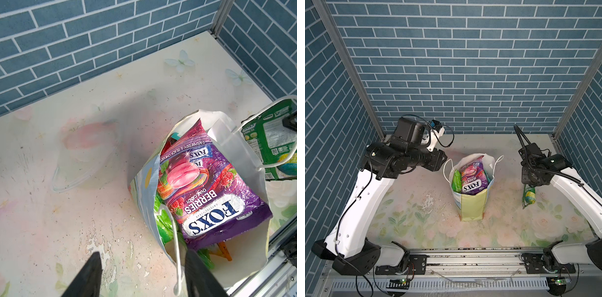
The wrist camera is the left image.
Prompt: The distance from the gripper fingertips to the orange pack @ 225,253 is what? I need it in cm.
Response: About 23.5 centimeters straight-line.

